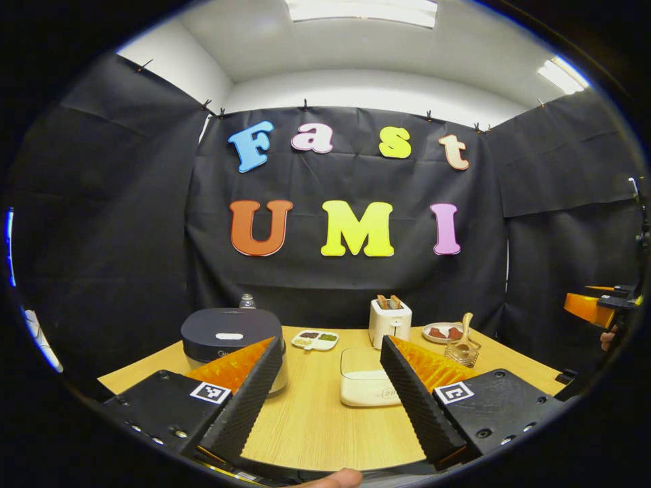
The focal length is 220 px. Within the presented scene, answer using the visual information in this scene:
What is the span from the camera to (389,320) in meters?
0.607

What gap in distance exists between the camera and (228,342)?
0.317m

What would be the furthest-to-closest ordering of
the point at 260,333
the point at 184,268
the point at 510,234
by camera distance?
1. the point at 184,268
2. the point at 510,234
3. the point at 260,333

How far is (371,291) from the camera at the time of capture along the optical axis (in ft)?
3.081

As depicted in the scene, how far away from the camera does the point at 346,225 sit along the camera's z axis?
98.5cm

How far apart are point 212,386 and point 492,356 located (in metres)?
0.740

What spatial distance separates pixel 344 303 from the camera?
0.945 metres

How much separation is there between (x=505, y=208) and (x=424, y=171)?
1.628ft

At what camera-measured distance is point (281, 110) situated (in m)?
1.065

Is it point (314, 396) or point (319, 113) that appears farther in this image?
point (319, 113)

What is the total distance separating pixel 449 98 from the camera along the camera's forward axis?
3.238ft

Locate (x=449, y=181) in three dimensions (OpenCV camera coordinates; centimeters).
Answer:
(62.6, -36.6, 92.7)

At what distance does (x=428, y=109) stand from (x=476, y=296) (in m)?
1.287

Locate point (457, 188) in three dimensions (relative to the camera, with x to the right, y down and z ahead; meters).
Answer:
(0.652, -0.321, 0.903)

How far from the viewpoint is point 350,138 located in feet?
3.331

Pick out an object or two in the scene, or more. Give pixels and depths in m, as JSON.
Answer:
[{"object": "rice cooker", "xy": [230, 337], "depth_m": 0.341}, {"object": "small divided dish", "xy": [315, 339], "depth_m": 0.703}, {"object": "bottle", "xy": [246, 301], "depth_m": 0.717}, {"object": "chopstick holder", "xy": [462, 349], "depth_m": 0.415}, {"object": "white toaster", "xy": [390, 322], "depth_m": 0.605}]

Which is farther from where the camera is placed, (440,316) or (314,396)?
(440,316)

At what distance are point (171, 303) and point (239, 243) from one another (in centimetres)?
51.7
